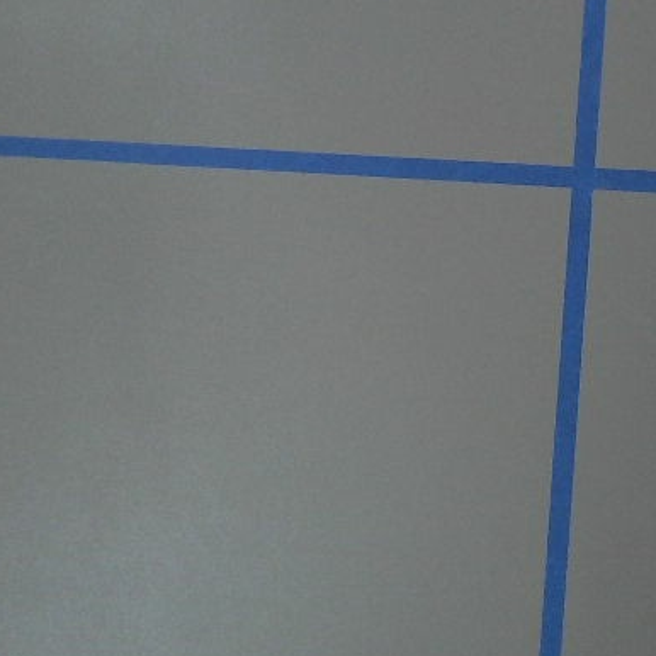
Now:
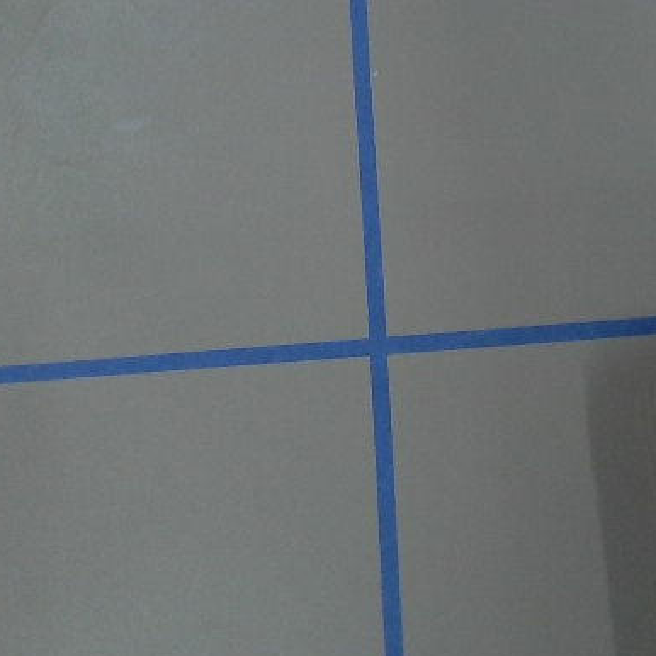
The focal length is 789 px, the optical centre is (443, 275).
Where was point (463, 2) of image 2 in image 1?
out of view
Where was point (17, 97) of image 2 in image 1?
out of view
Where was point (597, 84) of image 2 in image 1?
out of view
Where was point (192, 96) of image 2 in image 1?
out of view
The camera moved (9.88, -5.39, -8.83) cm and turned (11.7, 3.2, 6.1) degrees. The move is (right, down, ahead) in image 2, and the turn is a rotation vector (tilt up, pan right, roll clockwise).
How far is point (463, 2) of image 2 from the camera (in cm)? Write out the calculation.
Match in image 1: out of view, so can't triangulate
Depth ≈ 48.8 cm
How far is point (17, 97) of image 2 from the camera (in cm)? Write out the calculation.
Match in image 1: out of view, so can't triangulate
Depth ≈ 49.3 cm
